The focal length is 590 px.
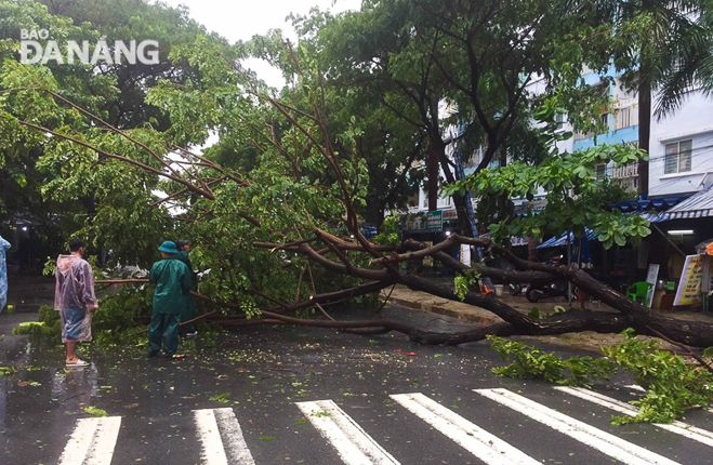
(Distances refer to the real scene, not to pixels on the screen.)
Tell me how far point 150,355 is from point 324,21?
11.7 meters

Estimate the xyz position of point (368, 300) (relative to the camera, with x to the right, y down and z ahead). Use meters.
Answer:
(0.28, 1.59, 13.79)

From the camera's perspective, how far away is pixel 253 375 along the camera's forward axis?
23.3ft

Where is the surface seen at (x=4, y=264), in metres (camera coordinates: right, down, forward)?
(-3.82, 0.35, 6.39)

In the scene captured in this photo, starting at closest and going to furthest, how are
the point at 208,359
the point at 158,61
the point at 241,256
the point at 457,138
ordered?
1. the point at 208,359
2. the point at 241,256
3. the point at 457,138
4. the point at 158,61

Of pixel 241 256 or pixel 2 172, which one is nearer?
pixel 241 256

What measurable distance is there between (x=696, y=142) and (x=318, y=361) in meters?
18.8

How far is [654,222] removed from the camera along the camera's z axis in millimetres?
14727

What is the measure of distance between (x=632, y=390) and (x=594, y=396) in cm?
64

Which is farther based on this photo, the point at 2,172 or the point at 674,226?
the point at 2,172

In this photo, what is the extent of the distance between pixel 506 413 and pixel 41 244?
3250 cm

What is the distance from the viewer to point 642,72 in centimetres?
1379

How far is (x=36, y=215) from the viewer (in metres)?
26.2

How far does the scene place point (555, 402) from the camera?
601 centimetres

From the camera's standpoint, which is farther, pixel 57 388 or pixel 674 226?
pixel 674 226

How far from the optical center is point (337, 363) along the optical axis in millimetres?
7906

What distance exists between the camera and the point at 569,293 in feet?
45.6

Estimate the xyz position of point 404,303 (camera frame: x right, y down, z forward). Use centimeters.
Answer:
(147, 219, 1814)

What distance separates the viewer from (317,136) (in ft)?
37.9

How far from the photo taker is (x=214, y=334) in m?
10.1

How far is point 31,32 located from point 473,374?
17224 millimetres

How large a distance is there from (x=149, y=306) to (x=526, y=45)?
10960 millimetres

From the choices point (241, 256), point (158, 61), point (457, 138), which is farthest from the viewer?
point (158, 61)
